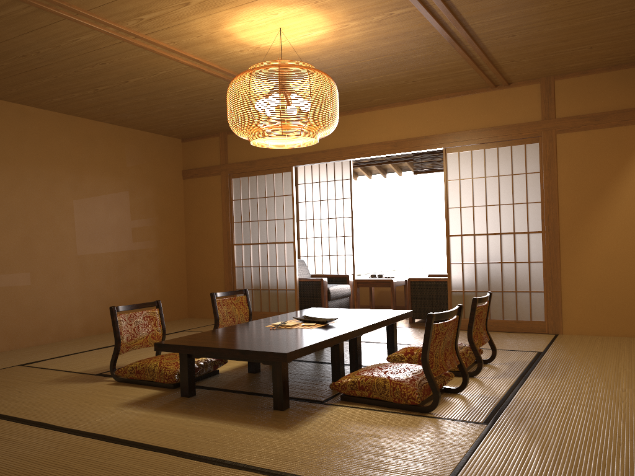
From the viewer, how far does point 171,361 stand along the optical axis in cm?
387

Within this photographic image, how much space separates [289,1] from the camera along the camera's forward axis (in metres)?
3.51

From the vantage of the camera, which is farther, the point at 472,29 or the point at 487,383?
the point at 472,29

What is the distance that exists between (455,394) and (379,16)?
2.56m

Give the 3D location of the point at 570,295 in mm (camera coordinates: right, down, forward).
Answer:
(2430, 445, 5274)

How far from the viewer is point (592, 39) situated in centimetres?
438

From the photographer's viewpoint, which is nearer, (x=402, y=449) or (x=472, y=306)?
(x=402, y=449)

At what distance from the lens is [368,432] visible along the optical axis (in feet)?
8.87

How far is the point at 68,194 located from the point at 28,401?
3.19 m

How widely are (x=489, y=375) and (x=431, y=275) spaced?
335 centimetres

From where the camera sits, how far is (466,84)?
5499mm

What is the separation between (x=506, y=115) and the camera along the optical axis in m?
5.54

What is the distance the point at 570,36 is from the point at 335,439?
11.8 ft

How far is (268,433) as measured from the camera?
275 centimetres

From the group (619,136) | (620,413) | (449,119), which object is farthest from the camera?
(449,119)

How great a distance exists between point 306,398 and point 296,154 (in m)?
3.98

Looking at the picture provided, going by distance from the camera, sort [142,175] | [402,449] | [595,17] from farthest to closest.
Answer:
[142,175]
[595,17]
[402,449]

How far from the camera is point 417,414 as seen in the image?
2966 mm

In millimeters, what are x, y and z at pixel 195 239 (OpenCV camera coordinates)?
(-1693, -131, 7602)

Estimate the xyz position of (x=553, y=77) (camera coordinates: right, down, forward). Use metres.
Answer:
(2.28, -1.66, 5.31)

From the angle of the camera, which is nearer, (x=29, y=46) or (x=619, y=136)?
(x=29, y=46)

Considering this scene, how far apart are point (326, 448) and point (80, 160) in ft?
16.5

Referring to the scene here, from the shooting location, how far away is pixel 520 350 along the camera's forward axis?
4.61m
